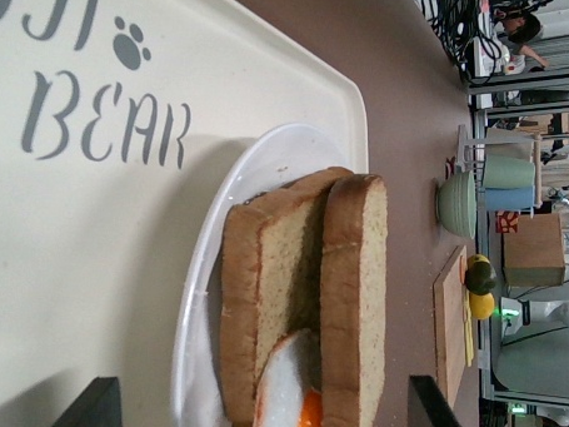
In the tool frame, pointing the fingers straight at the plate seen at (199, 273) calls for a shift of 27 millimeters left and 32 millimeters up.
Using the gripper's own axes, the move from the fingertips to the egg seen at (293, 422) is 9 millimeters right, 48 millimeters down and 61 millimeters forward.
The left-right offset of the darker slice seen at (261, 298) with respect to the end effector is 5 millimeters left.
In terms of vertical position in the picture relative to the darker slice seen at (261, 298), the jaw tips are further down.
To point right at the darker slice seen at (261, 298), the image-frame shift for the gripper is up.
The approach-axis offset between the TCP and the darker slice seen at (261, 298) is 48 millimeters.
